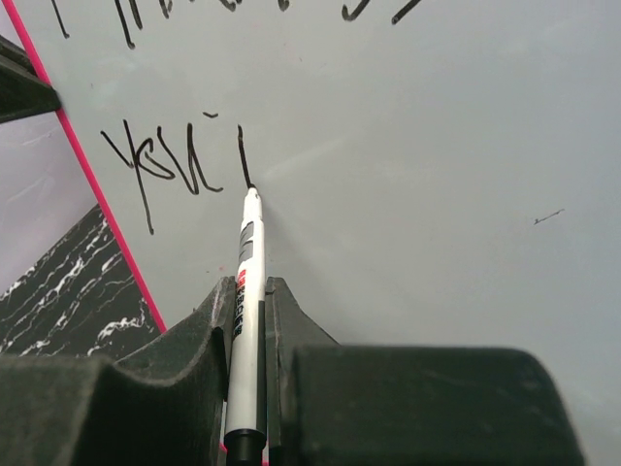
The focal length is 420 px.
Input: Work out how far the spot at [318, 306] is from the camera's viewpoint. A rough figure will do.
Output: about 24 cm
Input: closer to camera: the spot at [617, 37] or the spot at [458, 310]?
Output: the spot at [617, 37]
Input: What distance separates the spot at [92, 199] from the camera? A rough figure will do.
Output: about 73 cm
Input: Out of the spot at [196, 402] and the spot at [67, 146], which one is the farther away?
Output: the spot at [67, 146]
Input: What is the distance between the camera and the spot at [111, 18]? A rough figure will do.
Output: about 18 cm
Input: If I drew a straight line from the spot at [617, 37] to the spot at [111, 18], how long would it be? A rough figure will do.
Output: about 19 cm
